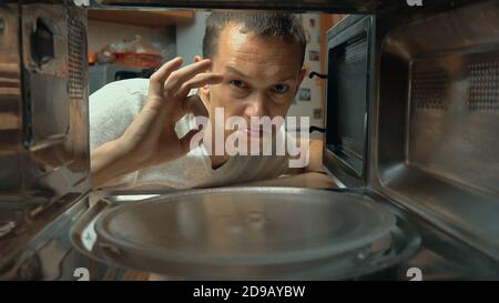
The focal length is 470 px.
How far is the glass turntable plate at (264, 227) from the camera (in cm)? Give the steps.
Opposite edges: (95, 233), (389, 233)
True size: about 37.9 cm
Size in pixels = 389 - 95 = 294 px
Depth = focal length * true size / size in pixels = 470 * 37.9 / 294 = 60.6 cm
